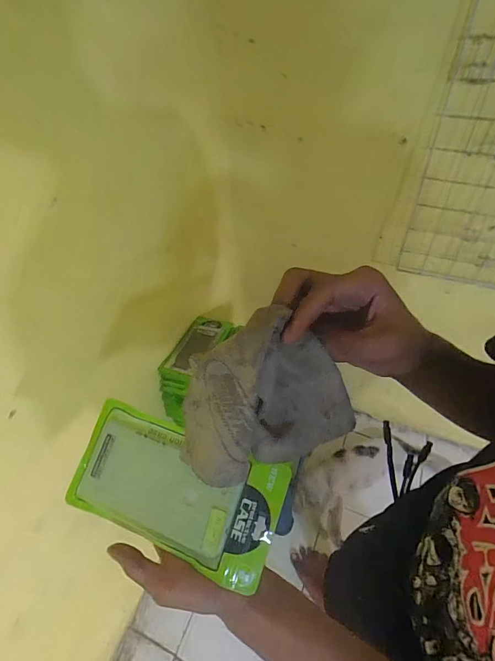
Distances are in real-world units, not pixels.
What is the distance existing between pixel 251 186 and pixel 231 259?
28.4 cm

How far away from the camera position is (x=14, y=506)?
0.595m

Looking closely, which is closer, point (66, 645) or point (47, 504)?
point (47, 504)

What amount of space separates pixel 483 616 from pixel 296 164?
879mm

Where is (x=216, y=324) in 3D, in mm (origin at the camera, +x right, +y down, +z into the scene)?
(-84, -17, 1009)

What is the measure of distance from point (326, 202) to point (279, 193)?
0.135m

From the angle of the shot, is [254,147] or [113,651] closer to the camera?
[254,147]

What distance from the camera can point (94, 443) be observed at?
0.394 metres

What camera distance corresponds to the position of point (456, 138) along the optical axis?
0.689 meters

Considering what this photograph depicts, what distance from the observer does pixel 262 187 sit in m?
0.994

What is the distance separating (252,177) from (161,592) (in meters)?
0.899

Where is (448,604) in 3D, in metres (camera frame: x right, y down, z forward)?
(0.182, 0.247, 0.333)

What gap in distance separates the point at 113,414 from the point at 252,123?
70.5cm

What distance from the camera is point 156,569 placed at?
333 millimetres

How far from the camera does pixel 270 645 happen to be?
323 mm

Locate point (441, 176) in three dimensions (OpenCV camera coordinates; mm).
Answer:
(394, -311, 747)

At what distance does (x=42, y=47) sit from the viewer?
0.641 meters

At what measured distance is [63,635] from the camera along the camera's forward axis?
1060 mm

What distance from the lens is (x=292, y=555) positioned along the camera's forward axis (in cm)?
125.0

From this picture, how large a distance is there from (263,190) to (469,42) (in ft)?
1.734

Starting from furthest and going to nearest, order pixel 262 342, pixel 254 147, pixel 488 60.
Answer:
pixel 254 147 → pixel 488 60 → pixel 262 342

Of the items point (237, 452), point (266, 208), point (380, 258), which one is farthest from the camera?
point (266, 208)

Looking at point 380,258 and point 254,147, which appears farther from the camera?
point 380,258
